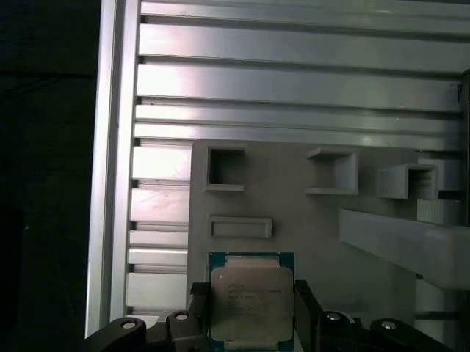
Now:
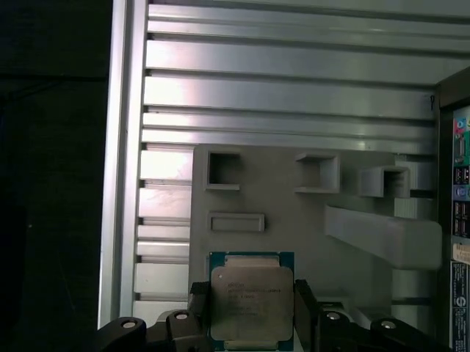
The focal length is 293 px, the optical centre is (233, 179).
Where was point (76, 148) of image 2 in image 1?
[74, 148]
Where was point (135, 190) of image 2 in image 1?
[127, 191]
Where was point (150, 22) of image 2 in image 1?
[143, 3]
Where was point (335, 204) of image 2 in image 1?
[350, 206]
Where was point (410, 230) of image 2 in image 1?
[457, 241]
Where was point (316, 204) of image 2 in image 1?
[329, 206]
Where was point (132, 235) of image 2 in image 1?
[123, 242]
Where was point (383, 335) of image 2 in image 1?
on the gripper
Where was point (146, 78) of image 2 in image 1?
[139, 66]
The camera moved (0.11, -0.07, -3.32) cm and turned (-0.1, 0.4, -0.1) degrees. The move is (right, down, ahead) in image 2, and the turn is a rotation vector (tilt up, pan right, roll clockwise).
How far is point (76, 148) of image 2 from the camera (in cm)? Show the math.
Match in image 1: (74, 148)
Lens distortion: small
Without the rotation = (74, 148) rotated by (0.1, -0.4, 0.1) degrees = (71, 147)
Shift in x = 71 - 76 = -5 px, too small to triangulate
Estimated depth ≈ 113.3 cm
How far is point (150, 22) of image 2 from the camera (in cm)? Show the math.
Match in image 1: (143, 3)
Lens distortion: small
Without the rotation = (143, 3) rotated by (0.1, -0.4, 0.1) degrees = (141, 2)
Shift in y = 2 - 22 = -20 px
Pixels from centre = 2 - 179 = -177 px
Depth = (focal length · move down - pixels from centre · move ahead) / shift = (293 · (-0.07) - (-177) · (-3.32)) / (-20) = (-20.51 - 587.64) / (-20) = -608.15 / (-20) = 30.4 cm
